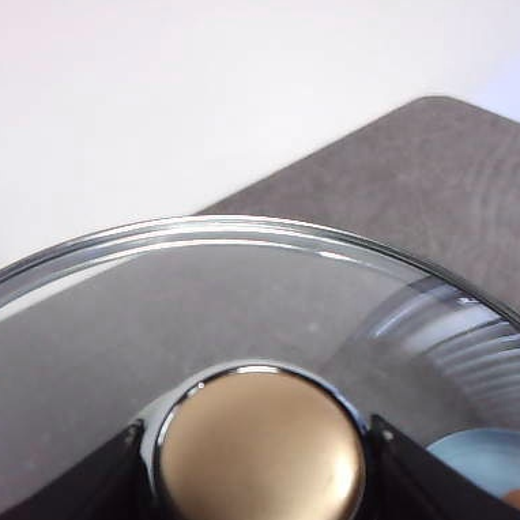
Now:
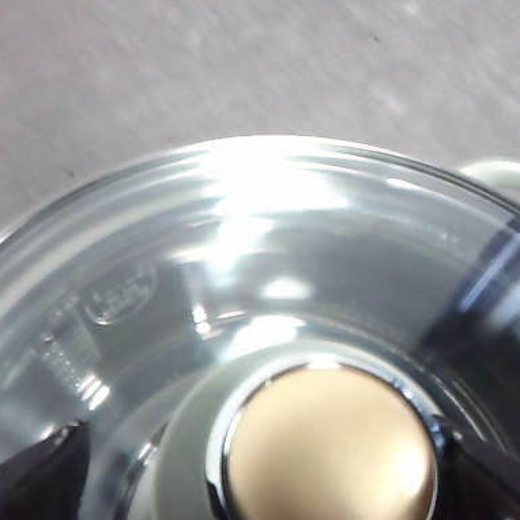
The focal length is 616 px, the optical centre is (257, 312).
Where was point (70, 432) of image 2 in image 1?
on the gripper
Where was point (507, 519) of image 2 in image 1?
on the gripper
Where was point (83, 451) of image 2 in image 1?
on the gripper
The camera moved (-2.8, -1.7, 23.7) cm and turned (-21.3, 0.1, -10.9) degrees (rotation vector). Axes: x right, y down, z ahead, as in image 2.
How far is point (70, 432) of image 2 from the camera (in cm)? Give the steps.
In image 1: it moves with the camera, so can't triangulate
Depth: about 12.2 cm
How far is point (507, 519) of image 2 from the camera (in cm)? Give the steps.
In image 1: it moves with the camera, so can't triangulate
Depth: about 9.8 cm
